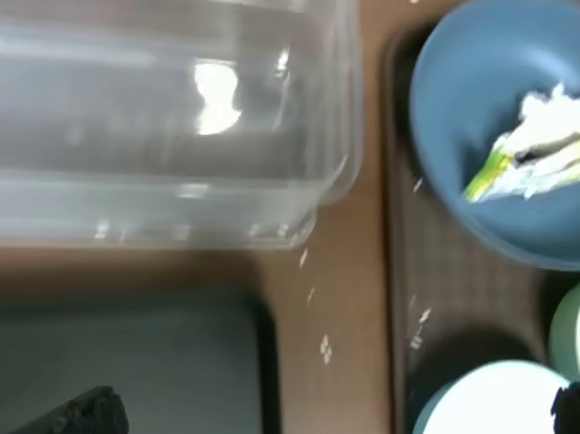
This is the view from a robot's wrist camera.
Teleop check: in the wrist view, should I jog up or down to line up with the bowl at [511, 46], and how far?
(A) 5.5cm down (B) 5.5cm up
(B)
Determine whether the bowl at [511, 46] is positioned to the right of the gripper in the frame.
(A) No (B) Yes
(B)
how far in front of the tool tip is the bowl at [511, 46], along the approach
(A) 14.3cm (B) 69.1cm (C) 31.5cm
(C)
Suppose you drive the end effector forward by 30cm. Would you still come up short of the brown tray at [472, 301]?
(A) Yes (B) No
(B)
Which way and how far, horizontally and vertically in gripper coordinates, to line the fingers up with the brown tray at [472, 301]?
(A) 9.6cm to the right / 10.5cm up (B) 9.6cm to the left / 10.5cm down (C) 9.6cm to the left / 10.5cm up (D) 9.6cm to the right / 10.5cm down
(D)
